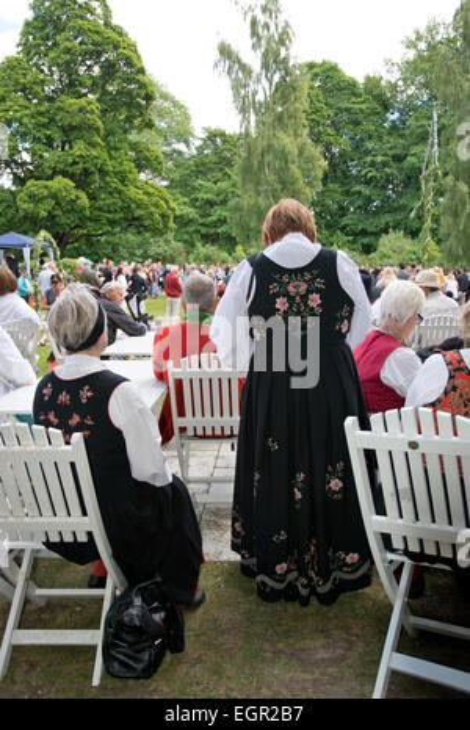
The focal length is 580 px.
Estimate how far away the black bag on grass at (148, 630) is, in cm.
207.6
